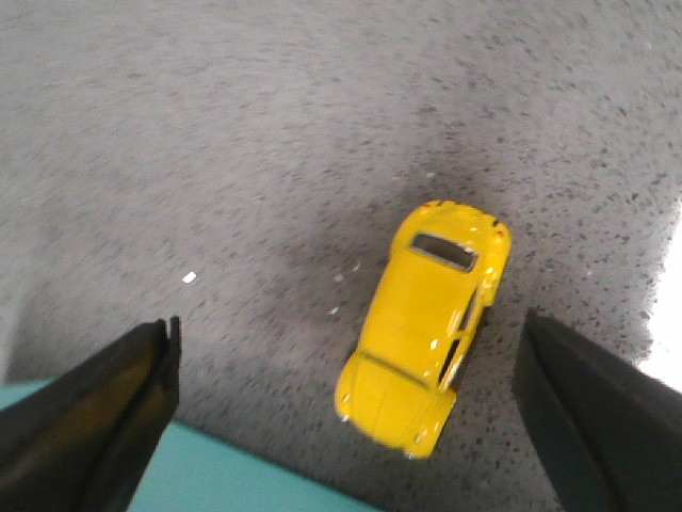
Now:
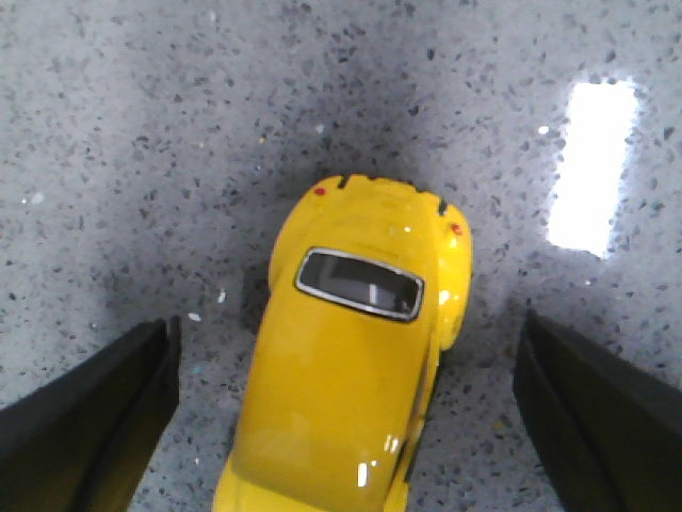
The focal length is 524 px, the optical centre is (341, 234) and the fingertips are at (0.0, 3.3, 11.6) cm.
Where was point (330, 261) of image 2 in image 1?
[428, 240]
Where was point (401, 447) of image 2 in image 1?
[453, 341]
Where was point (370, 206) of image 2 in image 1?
[453, 215]
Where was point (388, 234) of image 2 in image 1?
[462, 229]
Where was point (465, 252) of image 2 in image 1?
[504, 246]
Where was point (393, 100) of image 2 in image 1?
[475, 163]
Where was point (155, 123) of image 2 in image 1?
[336, 163]
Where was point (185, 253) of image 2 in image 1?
[340, 239]
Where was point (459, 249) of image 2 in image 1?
[501, 244]
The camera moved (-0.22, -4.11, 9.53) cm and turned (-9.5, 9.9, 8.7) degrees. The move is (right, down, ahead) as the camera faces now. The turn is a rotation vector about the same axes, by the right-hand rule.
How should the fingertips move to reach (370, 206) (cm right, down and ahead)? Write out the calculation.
Same point in image 1: (453, 215)
Lens distortion: small
Corrected for the turn = (453, 215) rotated by (9.5, -9.9, -8.7) degrees = (352, 118)
Parallax in y = 118 - 206 = -88 px
Pixels from centre = 118 - 234 = -116 px
Depth = (focal length · move down - pixels from centre · move ahead) / parallax = (524 · (-4.11) - (-116) · 9.53) / (-88) = (-2153.64 - (-1105.48)) / (-88) = -1048.16 / (-88) = 11.9 cm
Right of the camera = (x - centre x) · depth / focal length = (370 - 341) · 11.9 / 524 = 0.7 cm
Down from the camera = (y - centre y) · depth / focal length = (206 - 234) · 11.9 / 524 = -0.6 cm
Offset = (right, down, depth) - fingertips = (0.7, -0.6, 11.9) - (0.0, 3.3, 11.6) = (0.7, -3.9, 0.3) cm
If I closed now, would that point be between the fingertips? no
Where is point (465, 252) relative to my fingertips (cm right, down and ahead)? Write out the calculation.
Same point in image 1: (504, 246)
Lens distortion: small
Corrected for the turn = (504, 246) rotated by (9.5, -9.9, -8.7) degrees = (404, 142)
Parallax in y = 142 - 252 = -110 px
Pixels from centre = 142 - 234 = -92 px
Depth = (focal length · move down - pixels from centre · move ahead) / parallax = (524 · (-4.11) - (-92) · 9.53) / (-110) = (-2153.64 - (-876.76)) / (-110) = -1276.88 / (-110) = 11.6 cm
Right of the camera = (x - centre x) · depth / focal length = (465 - 341) · 11.6 / 524 = 2.7 cm
Down from the camera = (y - centre y) · depth / focal length = (252 - 234) · 11.6 / 524 = 0.4 cm
Offset = (right, down, depth) - fingertips = (2.7, 0.4, 11.6) - (0.0, 3.3, 11.6) = (2.7, -2.9, 0.0) cm
If I closed now, would that point be between the fingertips? no
